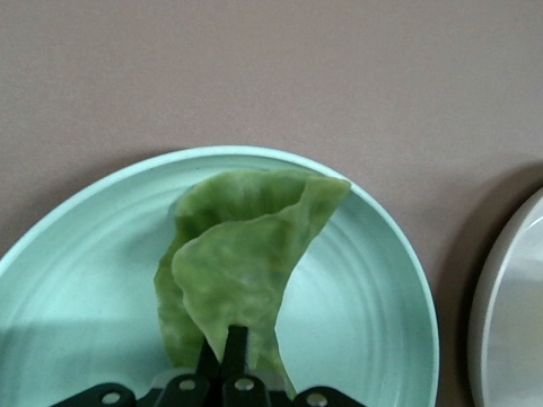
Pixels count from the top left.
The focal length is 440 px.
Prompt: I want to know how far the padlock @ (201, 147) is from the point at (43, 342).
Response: This photo doesn't show any padlock.

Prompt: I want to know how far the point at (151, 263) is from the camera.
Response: It's 17.0 cm away.

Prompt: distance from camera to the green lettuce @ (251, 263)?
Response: Estimated at 15.4 cm.

